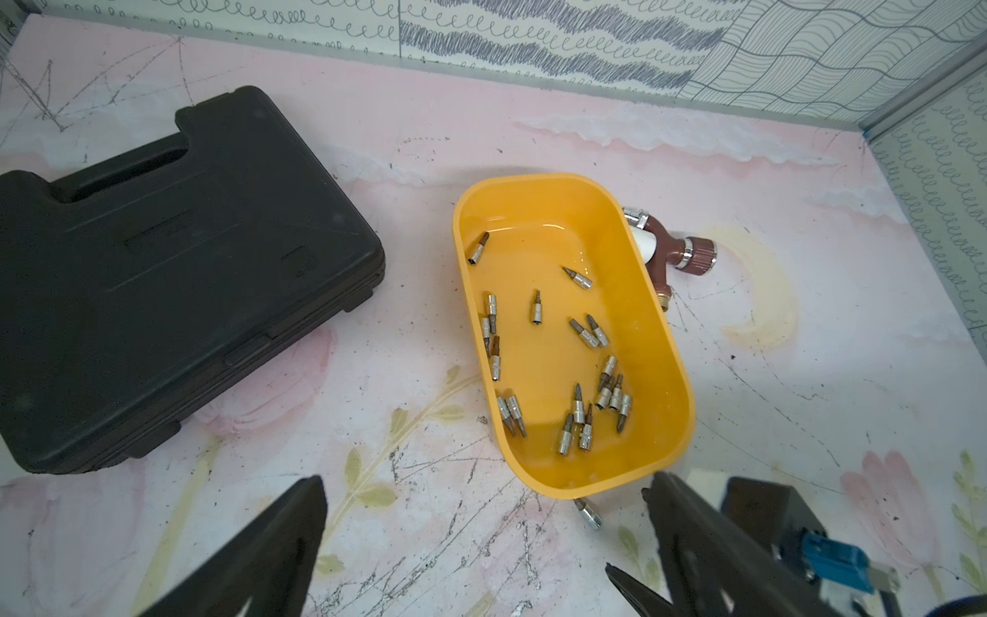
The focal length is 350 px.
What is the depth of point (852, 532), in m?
0.332
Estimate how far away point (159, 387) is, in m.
0.207
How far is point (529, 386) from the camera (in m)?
0.314
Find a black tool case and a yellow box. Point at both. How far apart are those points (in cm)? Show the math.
Black tool case: pixel (180, 258), depth ≈ 23.2 cm
Yellow box: pixel (553, 221), depth ≈ 37.0 cm
Difference in the image plane ≈ 28.1 cm
Depth difference = 37.0 - 23.2 = 13.8 cm
Total distance = √(difference in the image plane² + depth difference²) = √(28.1² + 13.8²) = 31.3 cm
